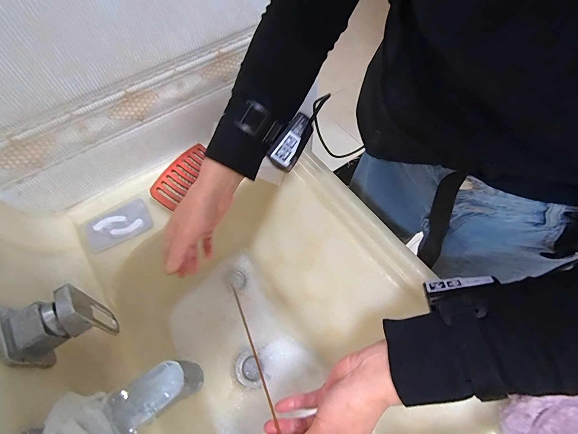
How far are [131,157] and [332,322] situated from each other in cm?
42.9

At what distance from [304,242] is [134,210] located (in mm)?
282

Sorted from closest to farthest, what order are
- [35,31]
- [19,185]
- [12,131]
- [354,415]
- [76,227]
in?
1. [354,415]
2. [35,31]
3. [12,131]
4. [19,185]
5. [76,227]

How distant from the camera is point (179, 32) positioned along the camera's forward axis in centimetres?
40.9

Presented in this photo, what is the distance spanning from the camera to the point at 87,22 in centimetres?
34.4

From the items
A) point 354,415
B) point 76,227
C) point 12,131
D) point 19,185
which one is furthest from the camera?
point 76,227

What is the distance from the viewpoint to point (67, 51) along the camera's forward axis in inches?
13.67

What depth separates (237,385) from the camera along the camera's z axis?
0.508 meters

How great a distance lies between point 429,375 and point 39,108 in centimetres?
50.6

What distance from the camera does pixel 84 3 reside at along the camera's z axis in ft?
1.092

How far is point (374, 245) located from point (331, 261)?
0.079 m

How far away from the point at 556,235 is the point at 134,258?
0.556m

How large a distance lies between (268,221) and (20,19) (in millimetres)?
402

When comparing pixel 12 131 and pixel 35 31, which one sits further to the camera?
pixel 12 131

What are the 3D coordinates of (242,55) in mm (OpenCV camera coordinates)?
(-74, -261, 492)

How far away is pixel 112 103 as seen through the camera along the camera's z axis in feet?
1.373

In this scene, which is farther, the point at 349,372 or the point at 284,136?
the point at 284,136

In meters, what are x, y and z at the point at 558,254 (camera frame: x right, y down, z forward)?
(0.315, 0.044, 0.359)

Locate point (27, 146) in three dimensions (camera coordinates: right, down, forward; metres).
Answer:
(-0.333, -0.090, 0.387)

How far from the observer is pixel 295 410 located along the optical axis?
341 mm

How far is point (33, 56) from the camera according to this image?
0.332 metres

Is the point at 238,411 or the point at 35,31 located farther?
the point at 238,411

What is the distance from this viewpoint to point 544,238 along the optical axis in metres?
0.359
